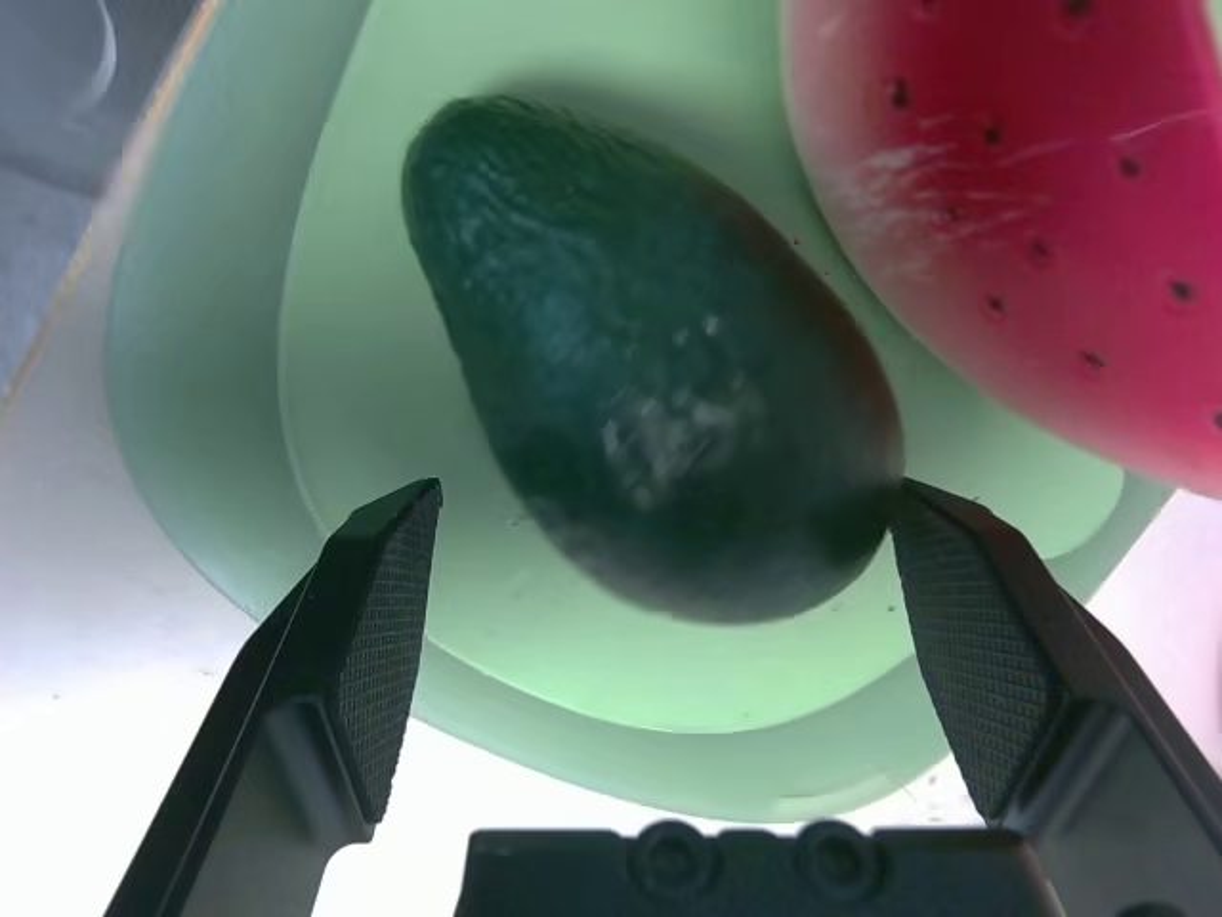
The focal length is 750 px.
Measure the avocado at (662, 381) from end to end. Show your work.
Physical span ≈ 10.2 cm
Edge pixels: (439, 111), (837, 592)
Apparent span = √((837 − 439)² + (592 − 111)²) = 624 px
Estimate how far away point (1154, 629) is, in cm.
20.0
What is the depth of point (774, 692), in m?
0.18
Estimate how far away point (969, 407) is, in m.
0.17
